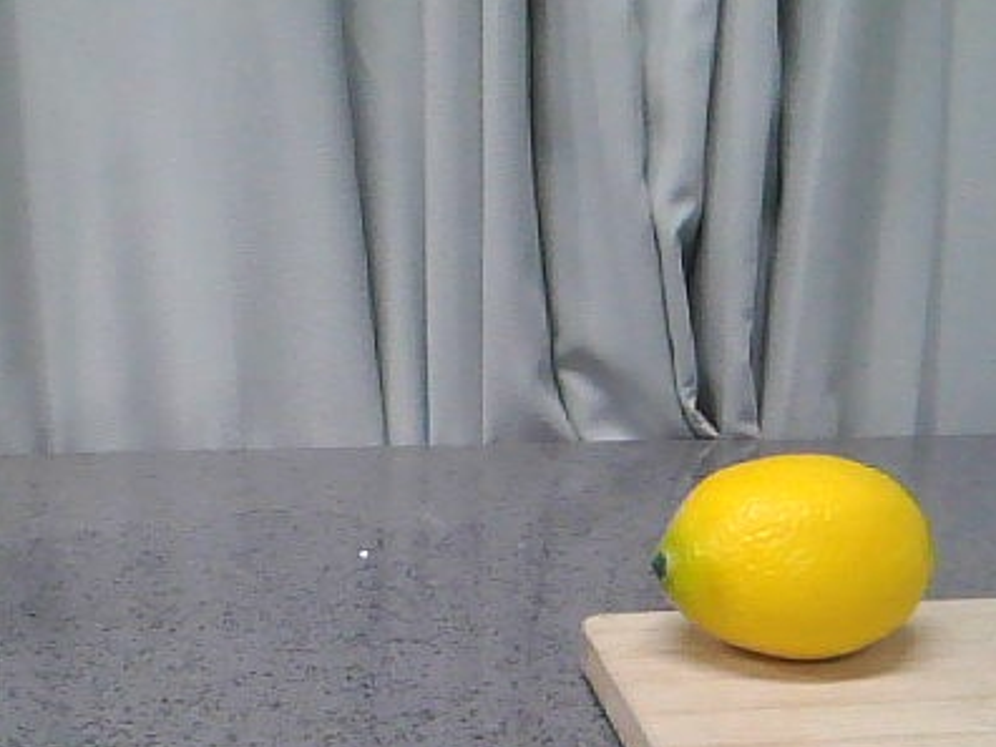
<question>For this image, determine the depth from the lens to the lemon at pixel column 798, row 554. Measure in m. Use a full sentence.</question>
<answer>The distance from the camera to the lemon at pixel column 798, row 554 is 0.367 m.</answer>
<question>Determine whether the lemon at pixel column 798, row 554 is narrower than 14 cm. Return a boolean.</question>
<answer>true</answer>
